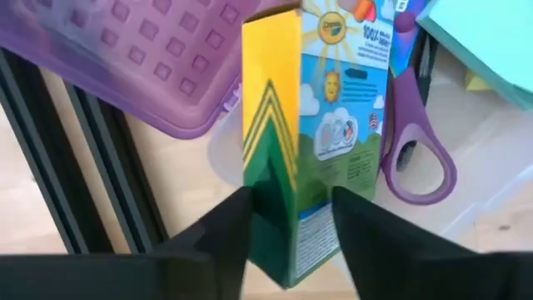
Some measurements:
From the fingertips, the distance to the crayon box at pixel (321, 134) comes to 3 cm.
